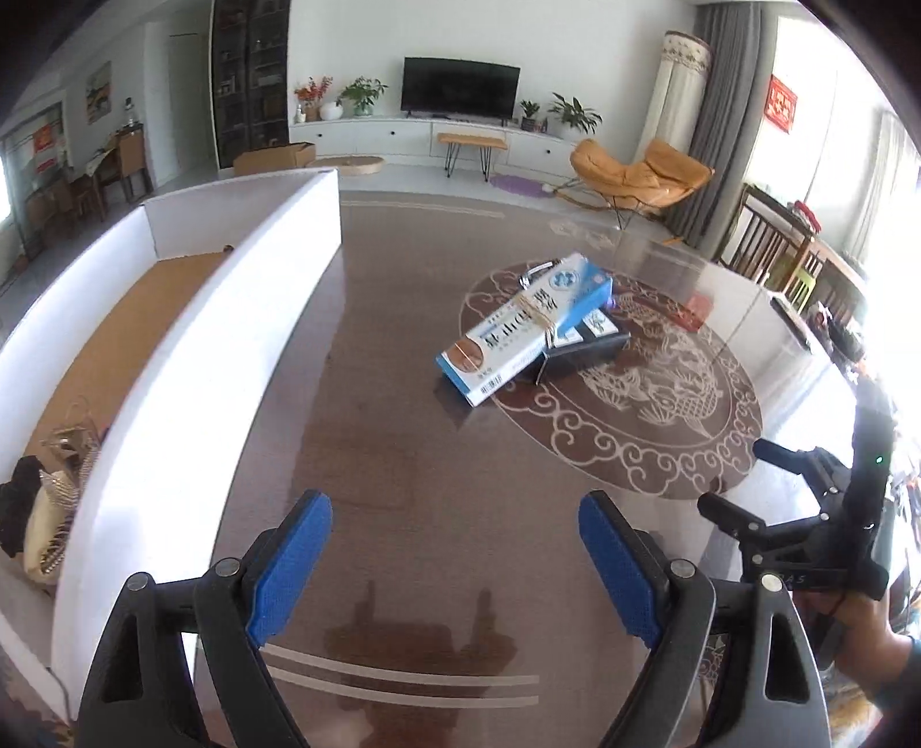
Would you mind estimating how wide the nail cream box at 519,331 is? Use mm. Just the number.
50
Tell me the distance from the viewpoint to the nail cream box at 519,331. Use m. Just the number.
0.286
